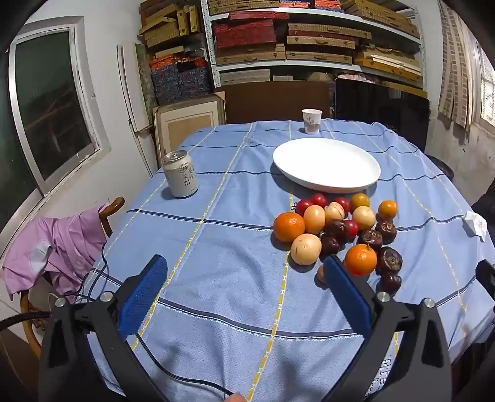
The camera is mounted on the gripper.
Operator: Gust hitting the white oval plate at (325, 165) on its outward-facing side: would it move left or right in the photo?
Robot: left
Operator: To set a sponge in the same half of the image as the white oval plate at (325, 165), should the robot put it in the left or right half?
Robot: right
